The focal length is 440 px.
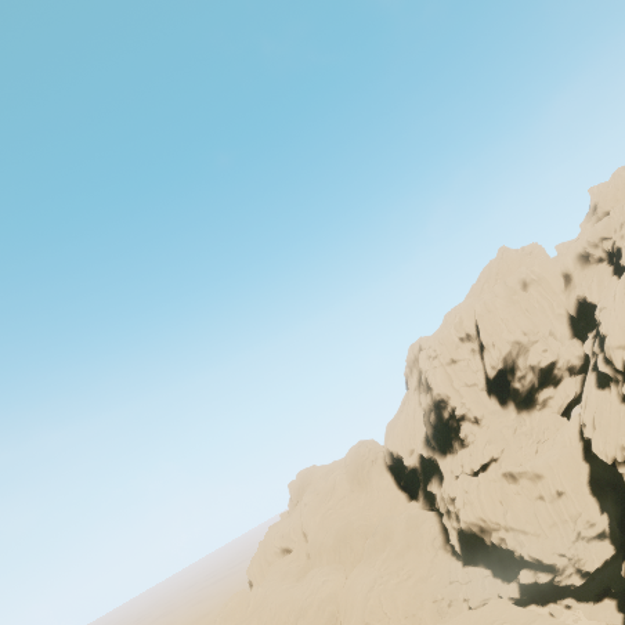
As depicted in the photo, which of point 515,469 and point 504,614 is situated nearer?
point 504,614

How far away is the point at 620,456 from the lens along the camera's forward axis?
44513 millimetres

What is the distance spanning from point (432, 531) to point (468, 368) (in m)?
28.1

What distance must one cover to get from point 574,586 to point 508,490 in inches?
518

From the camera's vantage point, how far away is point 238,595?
74143 mm

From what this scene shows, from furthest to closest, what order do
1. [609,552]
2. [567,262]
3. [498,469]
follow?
1. [567,262]
2. [498,469]
3. [609,552]

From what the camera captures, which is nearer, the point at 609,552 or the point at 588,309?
the point at 609,552

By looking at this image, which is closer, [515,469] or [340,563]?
[515,469]

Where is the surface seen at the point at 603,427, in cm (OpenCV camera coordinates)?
(3392, 1351, 4864)

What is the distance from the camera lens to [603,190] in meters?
72.8

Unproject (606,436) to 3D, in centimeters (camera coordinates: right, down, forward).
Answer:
(3359, 1420, 4767)

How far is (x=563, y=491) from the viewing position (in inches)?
2031

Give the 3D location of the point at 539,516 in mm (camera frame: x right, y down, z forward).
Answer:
(29085, 26046, 53515)

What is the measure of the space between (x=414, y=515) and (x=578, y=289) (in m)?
45.6

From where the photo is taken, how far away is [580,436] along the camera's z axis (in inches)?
2157

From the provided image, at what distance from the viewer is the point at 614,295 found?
53.8 m

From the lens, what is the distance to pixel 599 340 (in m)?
54.3

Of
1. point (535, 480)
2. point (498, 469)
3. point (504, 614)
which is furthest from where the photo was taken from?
point (498, 469)

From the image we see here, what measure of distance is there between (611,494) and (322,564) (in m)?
49.2

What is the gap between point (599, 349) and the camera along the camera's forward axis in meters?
53.6

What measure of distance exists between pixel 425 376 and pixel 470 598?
31.3m

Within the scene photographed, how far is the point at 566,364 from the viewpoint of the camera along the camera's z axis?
6350 cm

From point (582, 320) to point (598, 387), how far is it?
50.5ft
